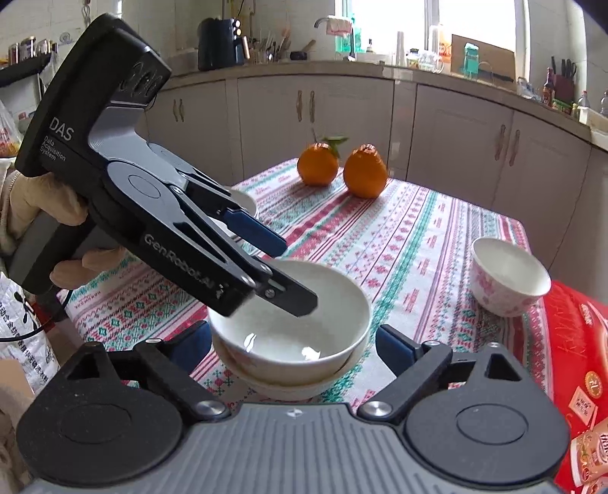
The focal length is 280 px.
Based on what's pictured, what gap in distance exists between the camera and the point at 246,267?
127mm

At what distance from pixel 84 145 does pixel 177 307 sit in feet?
0.70

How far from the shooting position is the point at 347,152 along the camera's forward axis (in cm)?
111.4

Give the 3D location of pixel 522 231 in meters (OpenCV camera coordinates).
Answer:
(0.444, -0.058, 0.418)

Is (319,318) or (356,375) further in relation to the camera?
(356,375)

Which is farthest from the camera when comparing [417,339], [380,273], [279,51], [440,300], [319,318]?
[279,51]

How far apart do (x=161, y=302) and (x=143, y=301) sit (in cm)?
2.3

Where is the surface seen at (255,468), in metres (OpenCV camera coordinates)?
(-0.007, 0.035, 0.039)

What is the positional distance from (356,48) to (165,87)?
3.686ft

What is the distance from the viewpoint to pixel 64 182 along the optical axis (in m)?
0.10

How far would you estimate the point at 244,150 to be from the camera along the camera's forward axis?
1371 millimetres

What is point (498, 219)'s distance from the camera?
452 mm

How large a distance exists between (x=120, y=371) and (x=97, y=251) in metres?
0.10

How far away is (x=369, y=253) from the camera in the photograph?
35.6 centimetres

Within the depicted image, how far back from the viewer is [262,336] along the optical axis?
175 millimetres

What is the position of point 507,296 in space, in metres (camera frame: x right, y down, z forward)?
(0.212, 0.035, 0.222)

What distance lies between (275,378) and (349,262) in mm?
230

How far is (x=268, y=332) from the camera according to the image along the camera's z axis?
178 mm

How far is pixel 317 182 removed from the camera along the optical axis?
52.1cm

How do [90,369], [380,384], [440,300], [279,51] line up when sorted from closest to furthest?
[90,369] < [380,384] < [440,300] < [279,51]

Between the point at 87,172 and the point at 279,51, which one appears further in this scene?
the point at 279,51

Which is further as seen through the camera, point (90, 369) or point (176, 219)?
point (176, 219)

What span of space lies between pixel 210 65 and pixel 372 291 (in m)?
1.46
